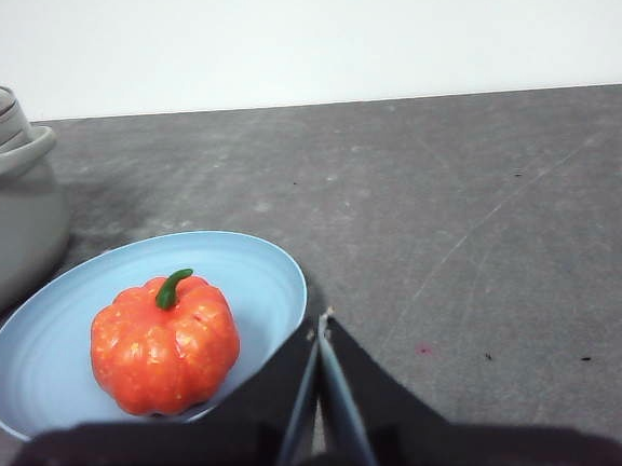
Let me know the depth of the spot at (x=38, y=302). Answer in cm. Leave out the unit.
34.5
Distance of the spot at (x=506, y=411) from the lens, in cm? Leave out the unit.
25.2
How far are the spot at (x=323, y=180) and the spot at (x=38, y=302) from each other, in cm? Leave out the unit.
28.9
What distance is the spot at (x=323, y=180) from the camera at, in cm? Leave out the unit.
52.1
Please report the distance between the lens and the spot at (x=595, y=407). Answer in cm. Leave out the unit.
24.8
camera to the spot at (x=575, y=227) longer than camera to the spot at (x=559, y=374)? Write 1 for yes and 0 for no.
1
